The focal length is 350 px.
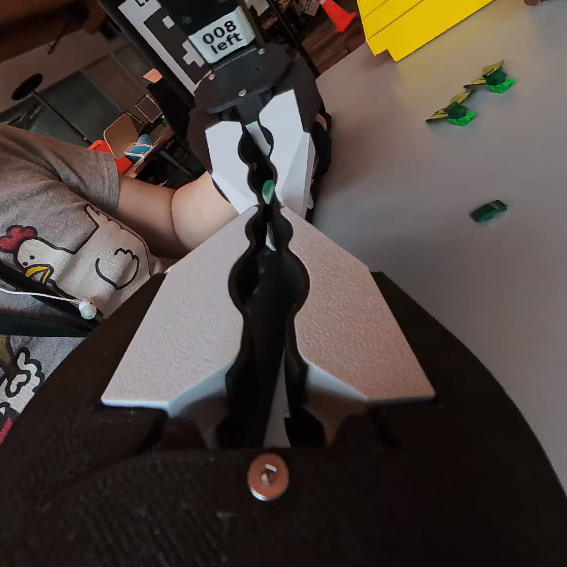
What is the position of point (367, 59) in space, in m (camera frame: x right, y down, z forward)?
(0.143, -0.390, 0.549)

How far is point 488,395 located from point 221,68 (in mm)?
257

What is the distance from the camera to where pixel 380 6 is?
15.51 inches

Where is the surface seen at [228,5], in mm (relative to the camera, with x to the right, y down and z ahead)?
(-34, -174, 191)

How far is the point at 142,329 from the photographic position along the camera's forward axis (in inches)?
3.15

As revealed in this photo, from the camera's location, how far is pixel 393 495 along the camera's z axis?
0.053 m

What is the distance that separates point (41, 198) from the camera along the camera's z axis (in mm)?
312

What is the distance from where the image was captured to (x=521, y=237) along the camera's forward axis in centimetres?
18.4

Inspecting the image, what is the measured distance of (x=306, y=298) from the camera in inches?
3.50

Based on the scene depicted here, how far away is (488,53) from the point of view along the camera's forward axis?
315 millimetres

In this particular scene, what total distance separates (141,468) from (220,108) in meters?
0.218

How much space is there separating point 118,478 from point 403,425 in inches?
1.82

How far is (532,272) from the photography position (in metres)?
0.171

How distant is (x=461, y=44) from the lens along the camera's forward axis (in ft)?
1.195

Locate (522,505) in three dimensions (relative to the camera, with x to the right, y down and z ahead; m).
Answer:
(0.035, 0.031, 0.057)
